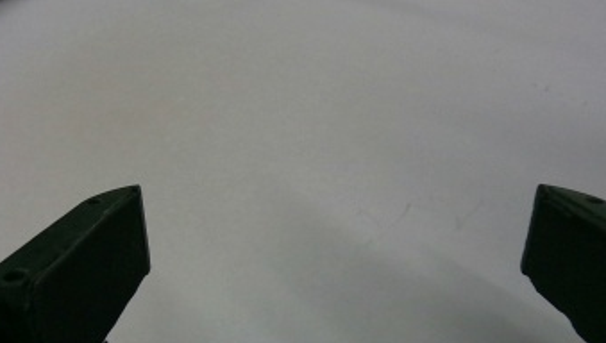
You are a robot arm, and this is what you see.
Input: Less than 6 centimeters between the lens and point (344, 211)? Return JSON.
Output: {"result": false}
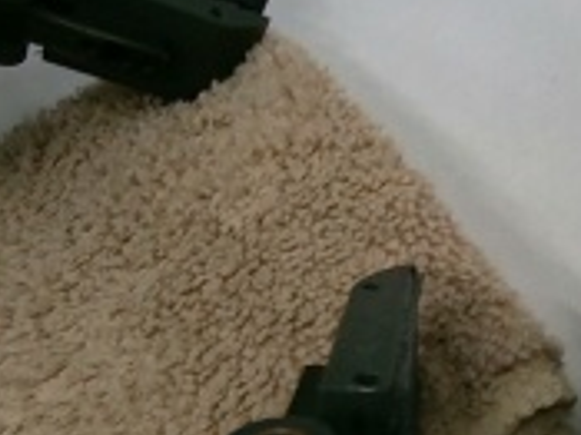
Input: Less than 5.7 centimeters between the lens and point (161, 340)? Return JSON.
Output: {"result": false}
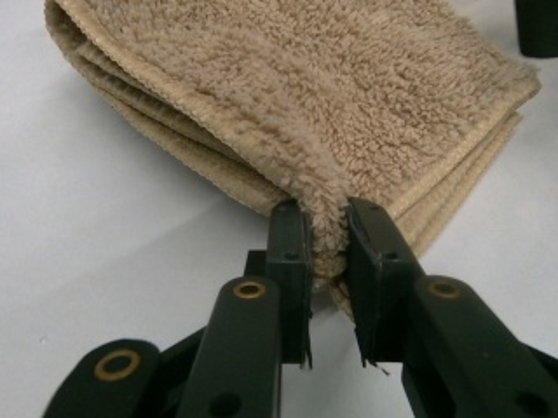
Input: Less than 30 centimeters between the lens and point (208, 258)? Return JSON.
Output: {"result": true}
